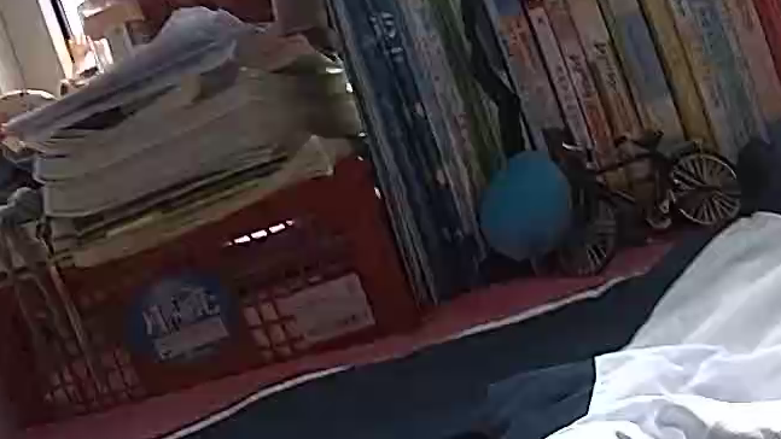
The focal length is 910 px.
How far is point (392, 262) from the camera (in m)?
0.671
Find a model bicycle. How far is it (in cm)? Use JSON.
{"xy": [656, 186], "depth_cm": 64.5}
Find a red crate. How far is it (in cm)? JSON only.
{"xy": [299, 273], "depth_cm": 68.9}
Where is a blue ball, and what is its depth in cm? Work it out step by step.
Position in the image: (528, 202)
Endpoints: (491, 246), (563, 174)
Size in pixels = sqrt((563 - 491)**2 + (246 - 174)**2) = 102 px
Real size ~ 7.4 cm
Depth = focal length * real size / size in pixels = 910 * 7.4 / 102 = 66.0 cm
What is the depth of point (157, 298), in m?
0.721
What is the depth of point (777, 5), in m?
0.595
